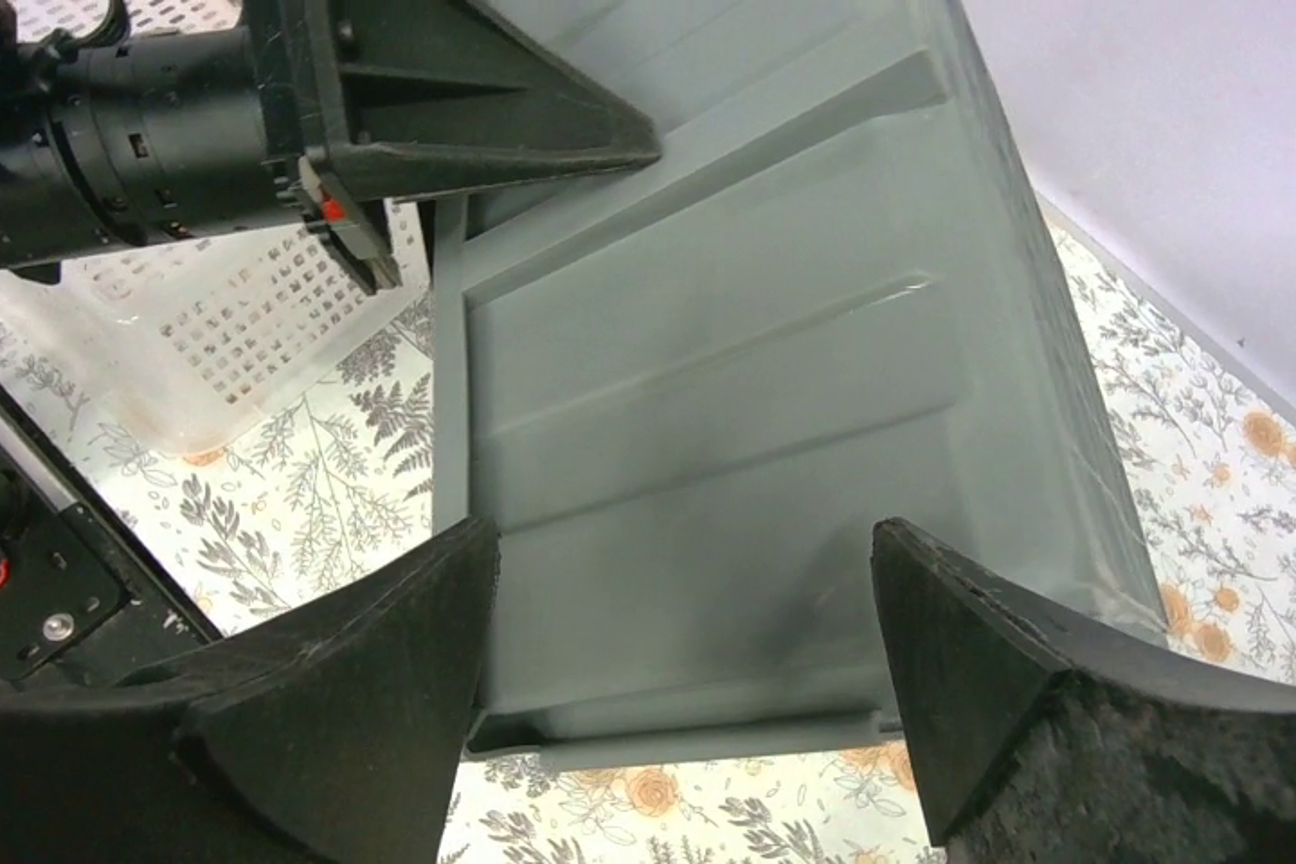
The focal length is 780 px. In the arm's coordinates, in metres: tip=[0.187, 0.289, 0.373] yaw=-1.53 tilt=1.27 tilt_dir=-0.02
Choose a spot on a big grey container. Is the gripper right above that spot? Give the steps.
Big grey container: at (728, 414)
Where the gripper would land: (654, 584)
Offset right in the image ≈ 0.016 m
Offset up in the image ≈ 0.039 m
Image right, in the arm's axes = (cos(yaw), sin(yaw)) = (cos(-1.53), sin(-1.53)) = (0.041, -0.999)
Image up, in the arm's axes = (-sin(yaw), cos(yaw)) = (0.999, 0.041)
Move = offset right * image right + offset up * image up = 0.016 * (0.041, -0.999) + 0.039 * (0.999, 0.041) = (0.040, -0.014) m
Goal = tip + move = (0.187, 0.289) + (0.040, -0.014) = (0.227, 0.275) m
Length of the move = sqrt(0.040^2 + (-0.014)^2) = 0.042 m
Lined up (within 0.02 m)? 0.042 >= 0.02, so no
